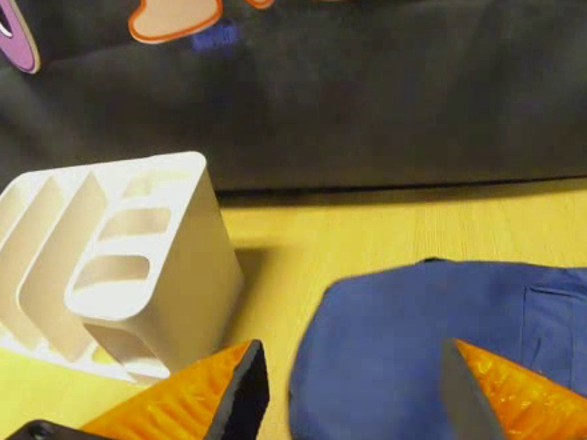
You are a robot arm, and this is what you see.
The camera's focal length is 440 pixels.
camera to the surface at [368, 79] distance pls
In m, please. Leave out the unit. 0.453
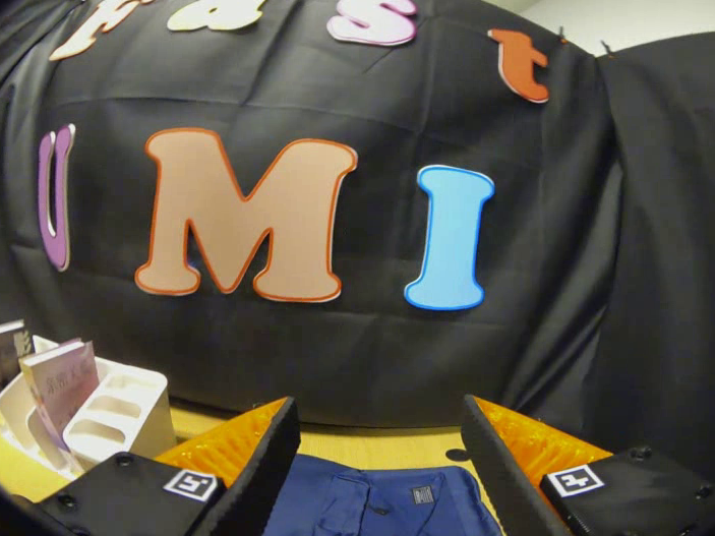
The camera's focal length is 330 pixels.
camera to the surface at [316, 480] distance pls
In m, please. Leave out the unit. 0.392
